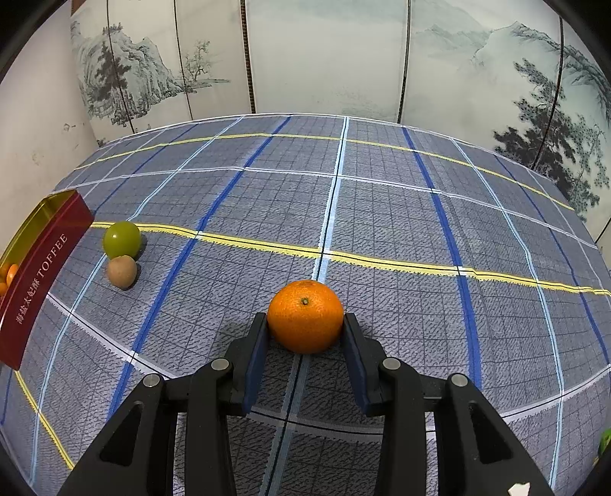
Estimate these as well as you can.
The distance of the surface at (198, 196) from the surface at (383, 387) is about 22.7 centimetres.
Of the surface at (238, 238) and the surface at (333, 150), the one farther from the camera is the surface at (333, 150).
The surface at (306, 333) lies at roughly 10.3 centimetres from the camera.
The estimated distance from the surface at (306, 333) to the surface at (477, 407) is 7.9 centimetres.
As for the surface at (477, 407) and the surface at (406, 172), the farther away is the surface at (406, 172).
